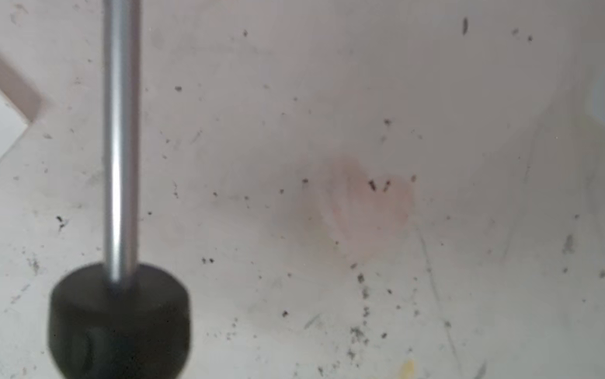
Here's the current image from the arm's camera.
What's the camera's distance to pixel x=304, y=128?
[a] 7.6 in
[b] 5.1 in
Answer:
a
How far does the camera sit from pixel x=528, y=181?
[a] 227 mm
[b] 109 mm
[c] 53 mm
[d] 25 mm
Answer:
a
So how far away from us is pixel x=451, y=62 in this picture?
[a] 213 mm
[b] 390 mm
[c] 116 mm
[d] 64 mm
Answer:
a
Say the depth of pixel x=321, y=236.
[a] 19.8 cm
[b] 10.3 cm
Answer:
a
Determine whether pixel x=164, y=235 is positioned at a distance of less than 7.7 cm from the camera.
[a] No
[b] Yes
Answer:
a
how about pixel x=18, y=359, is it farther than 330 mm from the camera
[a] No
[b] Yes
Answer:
a
